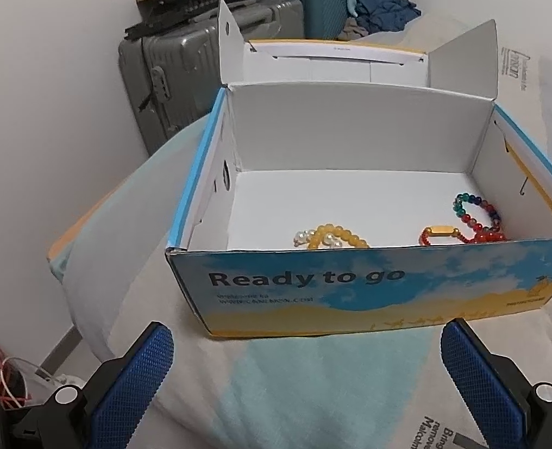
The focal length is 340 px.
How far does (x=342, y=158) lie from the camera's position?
1.355 feet

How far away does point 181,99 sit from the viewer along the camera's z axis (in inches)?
25.89

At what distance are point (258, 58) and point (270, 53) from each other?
0.077 feet

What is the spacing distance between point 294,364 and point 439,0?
4.260ft

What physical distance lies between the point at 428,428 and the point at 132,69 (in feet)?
2.745

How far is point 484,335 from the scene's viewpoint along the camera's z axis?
0.255 metres

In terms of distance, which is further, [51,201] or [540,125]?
[51,201]

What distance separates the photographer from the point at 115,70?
703 mm

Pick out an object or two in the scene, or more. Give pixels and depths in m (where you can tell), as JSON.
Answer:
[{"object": "gold bar", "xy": [442, 232], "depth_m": 0.333}, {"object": "yellow bead bracelet", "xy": [333, 236]}, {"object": "open box", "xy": [363, 285], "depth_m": 0.213}]

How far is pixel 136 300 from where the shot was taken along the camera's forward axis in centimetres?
33.1

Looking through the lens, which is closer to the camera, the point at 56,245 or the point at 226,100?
the point at 226,100

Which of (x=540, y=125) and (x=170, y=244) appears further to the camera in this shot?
(x=540, y=125)

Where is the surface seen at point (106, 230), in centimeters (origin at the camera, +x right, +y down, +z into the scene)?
(-22.8, 0.7, 40.9)

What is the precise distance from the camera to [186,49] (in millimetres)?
565

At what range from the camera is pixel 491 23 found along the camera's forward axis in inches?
12.51

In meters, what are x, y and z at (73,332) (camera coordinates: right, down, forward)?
(-0.621, 0.318, 0.841)

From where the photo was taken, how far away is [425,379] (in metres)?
0.235

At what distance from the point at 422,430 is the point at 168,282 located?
0.914ft
